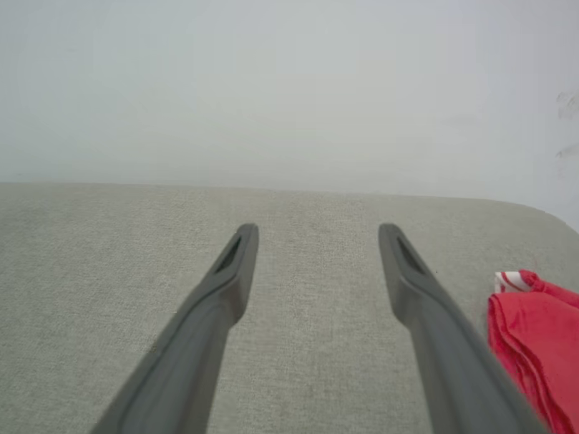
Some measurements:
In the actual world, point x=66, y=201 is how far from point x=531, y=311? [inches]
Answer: 21.2 inches
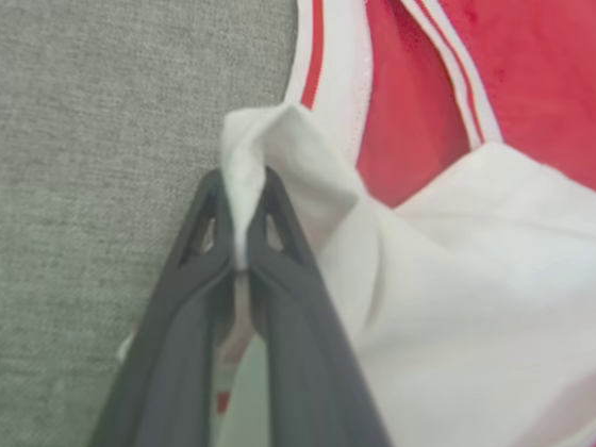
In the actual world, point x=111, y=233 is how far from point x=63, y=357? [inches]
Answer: 1.1 inches
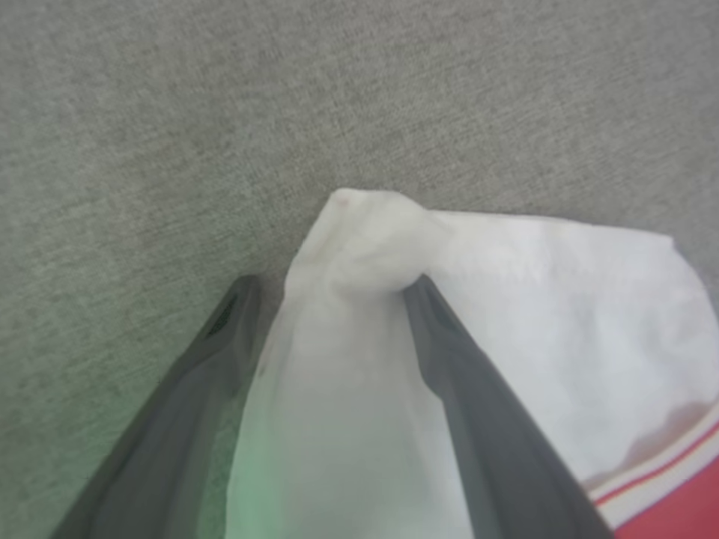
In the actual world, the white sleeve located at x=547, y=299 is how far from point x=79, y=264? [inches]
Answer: 4.6 inches
